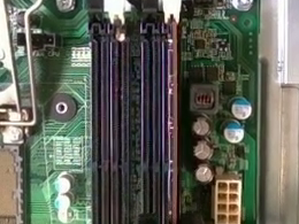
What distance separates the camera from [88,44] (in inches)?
7.31

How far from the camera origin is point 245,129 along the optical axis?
18.7 cm

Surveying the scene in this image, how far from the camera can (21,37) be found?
0.575ft

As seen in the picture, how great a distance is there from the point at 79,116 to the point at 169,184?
0.155ft

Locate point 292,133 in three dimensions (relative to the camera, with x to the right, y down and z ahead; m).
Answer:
(0.063, 0.009, 0.201)

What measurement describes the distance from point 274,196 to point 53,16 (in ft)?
0.399

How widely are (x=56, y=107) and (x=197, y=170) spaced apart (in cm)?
6.3

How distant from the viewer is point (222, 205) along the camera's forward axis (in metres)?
0.181

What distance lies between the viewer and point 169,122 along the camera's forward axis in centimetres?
17.2

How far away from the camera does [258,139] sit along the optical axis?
0.616 ft

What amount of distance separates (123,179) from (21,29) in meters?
0.074

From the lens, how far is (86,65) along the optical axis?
18.7cm

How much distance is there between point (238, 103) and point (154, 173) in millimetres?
42

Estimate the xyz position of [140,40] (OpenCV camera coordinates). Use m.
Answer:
(-0.003, -0.028, 0.178)

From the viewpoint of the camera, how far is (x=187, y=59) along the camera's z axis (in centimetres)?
18.4

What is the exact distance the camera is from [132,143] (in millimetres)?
174

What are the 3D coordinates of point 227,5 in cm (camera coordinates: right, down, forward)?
(3.1, -4.3, 18.3)
